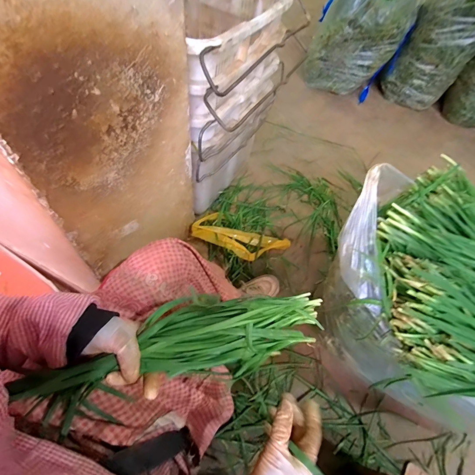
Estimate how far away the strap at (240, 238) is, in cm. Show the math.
Edges: (200, 217), (284, 250)
True span ≈ 31.3 cm
Span in the image = sqrt((284 - 200)^2 + (250 - 217)^2) = 90 px
Focal length ≈ 290 px
Depth = focal length * true span / span in the image = 290 * 31.3 / 90 = 100.9 cm
